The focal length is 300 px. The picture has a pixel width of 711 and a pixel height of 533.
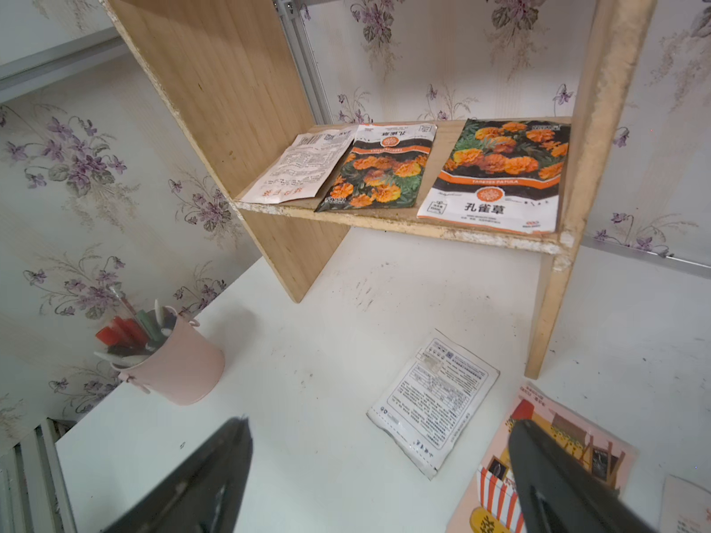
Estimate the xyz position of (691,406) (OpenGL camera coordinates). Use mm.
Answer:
(357, -139, -296)

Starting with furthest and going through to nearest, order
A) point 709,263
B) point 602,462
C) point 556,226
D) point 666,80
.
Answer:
point 709,263 > point 666,80 > point 602,462 > point 556,226

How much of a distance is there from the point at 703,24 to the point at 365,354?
0.525m

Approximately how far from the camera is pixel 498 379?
36.8cm

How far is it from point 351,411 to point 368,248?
0.293m

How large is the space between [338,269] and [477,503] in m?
0.387

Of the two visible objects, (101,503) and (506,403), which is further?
(101,503)

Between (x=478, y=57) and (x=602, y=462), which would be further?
(x=478, y=57)

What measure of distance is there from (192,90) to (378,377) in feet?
1.289

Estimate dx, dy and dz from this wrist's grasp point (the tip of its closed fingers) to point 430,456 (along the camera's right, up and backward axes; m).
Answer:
(0.079, -0.151, -0.241)

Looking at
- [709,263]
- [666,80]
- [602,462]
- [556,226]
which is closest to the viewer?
[556,226]

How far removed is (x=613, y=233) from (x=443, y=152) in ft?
1.151

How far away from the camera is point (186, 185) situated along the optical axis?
58.7 centimetres

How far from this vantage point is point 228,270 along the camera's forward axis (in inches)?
27.51

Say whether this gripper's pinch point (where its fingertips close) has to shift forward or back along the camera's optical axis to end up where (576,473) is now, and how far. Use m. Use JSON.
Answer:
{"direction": "back", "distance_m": 0.029}

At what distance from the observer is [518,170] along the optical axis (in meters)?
0.280

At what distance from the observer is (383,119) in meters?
0.633

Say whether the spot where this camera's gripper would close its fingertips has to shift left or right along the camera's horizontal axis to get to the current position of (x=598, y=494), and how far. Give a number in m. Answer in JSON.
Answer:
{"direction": "right", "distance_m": 0.046}

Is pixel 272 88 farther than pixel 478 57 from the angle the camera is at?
No

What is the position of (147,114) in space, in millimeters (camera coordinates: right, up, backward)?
(-340, 232, -511)

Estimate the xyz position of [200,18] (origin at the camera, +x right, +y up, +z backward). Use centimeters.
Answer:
(-16.3, 24.6, -32.7)

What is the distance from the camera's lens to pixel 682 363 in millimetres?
322

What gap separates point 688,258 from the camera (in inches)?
16.38

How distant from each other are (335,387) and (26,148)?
518 mm

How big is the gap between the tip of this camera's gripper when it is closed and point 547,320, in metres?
0.255

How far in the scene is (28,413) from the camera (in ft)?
1.700

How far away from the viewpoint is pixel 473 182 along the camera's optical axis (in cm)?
29.0
